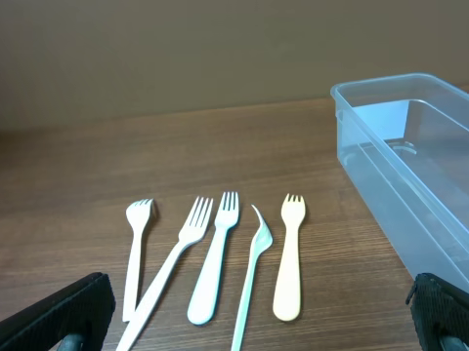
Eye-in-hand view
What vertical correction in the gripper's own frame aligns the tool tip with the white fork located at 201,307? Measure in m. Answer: 0.144 m down
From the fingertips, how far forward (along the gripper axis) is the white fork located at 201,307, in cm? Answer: 12.0 cm
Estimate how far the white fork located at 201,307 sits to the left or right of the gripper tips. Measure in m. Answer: 0.052 m to the left
